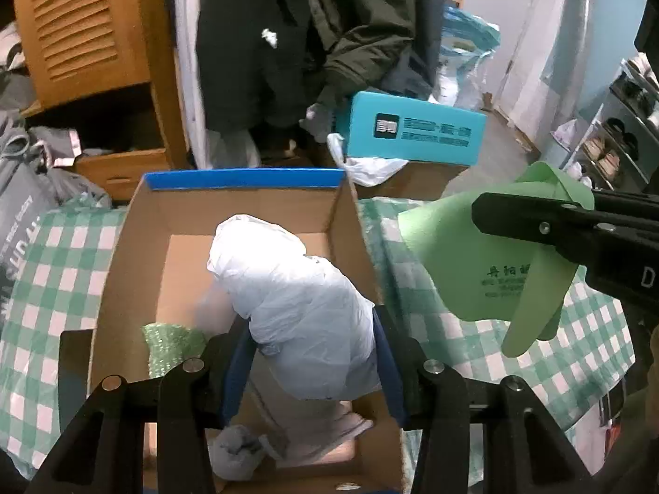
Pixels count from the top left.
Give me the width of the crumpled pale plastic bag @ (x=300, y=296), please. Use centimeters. 4.0 centimeters
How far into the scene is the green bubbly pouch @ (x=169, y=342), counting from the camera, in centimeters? 25.6 centimeters
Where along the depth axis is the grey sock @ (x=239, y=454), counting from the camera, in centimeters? 17.6 centimeters
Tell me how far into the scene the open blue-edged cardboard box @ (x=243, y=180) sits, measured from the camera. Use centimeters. 29.3 centimeters
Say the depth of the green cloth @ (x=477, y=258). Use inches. 5.3 inches
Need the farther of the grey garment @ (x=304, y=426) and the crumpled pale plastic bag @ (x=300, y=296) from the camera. The grey garment
